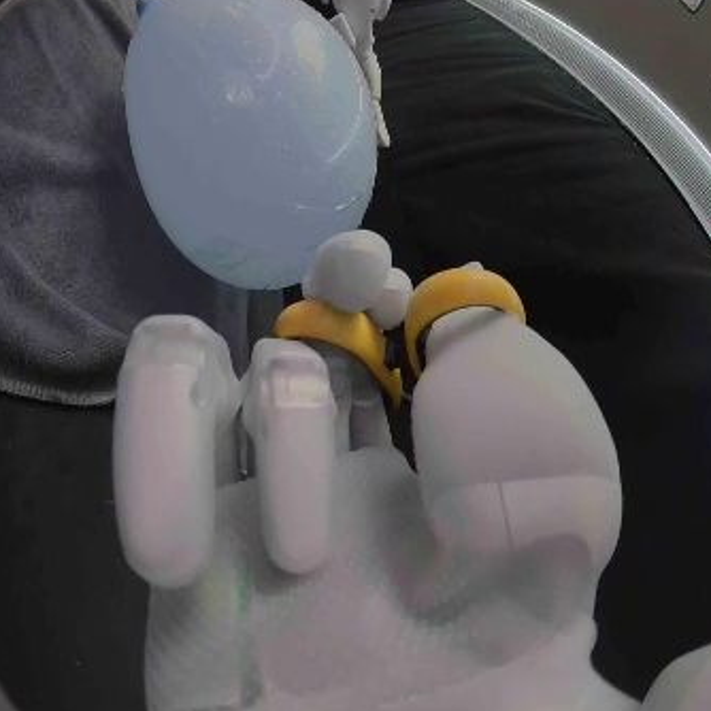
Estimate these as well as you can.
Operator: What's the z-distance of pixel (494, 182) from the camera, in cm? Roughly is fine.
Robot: 91 cm
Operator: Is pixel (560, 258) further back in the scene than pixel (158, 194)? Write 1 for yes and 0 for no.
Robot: 1
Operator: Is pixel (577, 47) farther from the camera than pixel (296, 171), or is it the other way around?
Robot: Pixel (577, 47)
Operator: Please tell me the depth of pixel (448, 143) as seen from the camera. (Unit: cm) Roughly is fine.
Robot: 101 cm
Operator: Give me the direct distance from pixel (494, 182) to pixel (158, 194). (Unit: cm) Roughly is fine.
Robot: 109 cm
